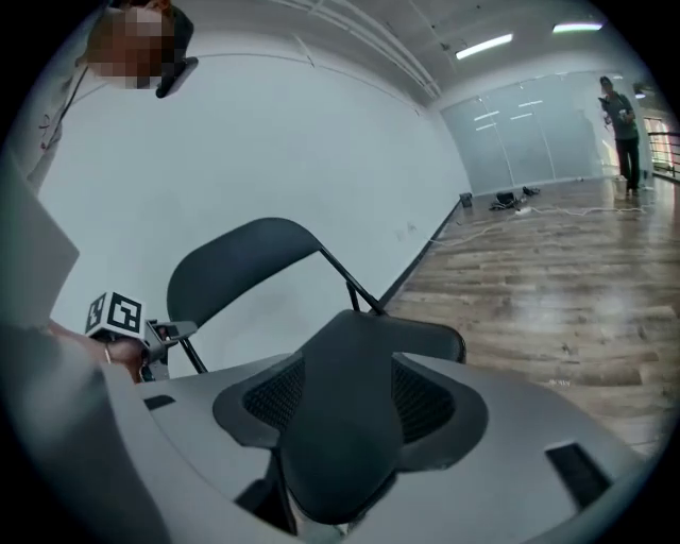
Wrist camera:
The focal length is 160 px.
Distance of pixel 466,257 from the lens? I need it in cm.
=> 112.5 centimetres
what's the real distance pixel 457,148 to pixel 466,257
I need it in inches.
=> 135.3 inches
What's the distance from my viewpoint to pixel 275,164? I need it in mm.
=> 650 millimetres
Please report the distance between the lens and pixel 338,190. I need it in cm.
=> 87.3 centimetres
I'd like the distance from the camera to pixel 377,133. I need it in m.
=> 1.134 metres
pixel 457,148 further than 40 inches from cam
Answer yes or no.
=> Yes
